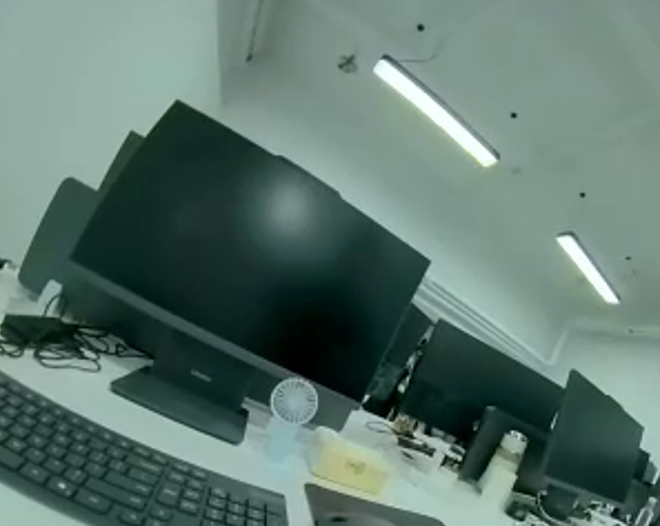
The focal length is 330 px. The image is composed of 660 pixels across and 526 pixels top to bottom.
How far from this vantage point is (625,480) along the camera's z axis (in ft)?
2.117

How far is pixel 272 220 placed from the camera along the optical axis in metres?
0.582

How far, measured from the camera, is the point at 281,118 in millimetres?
3644

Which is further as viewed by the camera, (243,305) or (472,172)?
(472,172)

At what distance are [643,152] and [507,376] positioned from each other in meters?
2.555

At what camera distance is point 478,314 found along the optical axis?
3.703 metres

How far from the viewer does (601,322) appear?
139.67 inches

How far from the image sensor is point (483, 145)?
2.547m

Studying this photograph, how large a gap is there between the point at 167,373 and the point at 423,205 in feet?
11.927

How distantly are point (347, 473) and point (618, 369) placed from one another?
434.1 centimetres

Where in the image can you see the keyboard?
[70, 447]

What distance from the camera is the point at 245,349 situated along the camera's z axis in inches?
21.02

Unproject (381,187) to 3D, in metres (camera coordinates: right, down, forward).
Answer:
(0.523, -0.826, 3.759)

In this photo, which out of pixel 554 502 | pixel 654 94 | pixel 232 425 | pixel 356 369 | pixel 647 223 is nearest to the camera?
pixel 232 425

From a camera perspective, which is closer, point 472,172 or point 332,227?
point 332,227

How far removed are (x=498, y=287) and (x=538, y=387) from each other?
10.477ft

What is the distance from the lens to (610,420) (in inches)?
26.89

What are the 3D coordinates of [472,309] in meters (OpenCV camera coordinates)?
(1.642, 0.493, 3.693)
